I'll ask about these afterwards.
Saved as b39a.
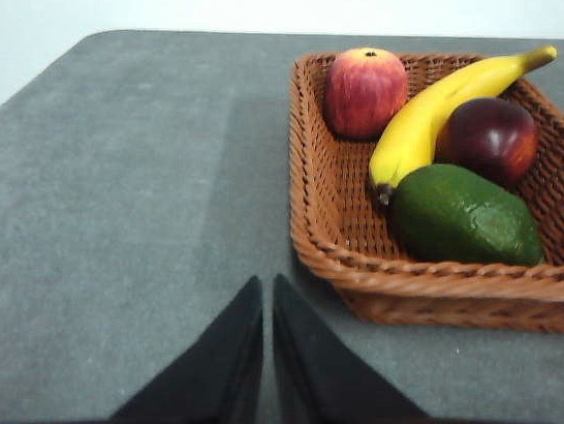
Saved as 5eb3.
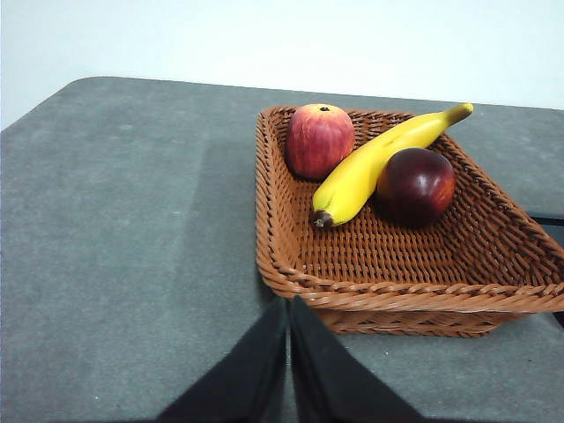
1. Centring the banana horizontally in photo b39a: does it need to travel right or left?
left
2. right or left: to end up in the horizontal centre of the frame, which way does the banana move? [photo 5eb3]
left
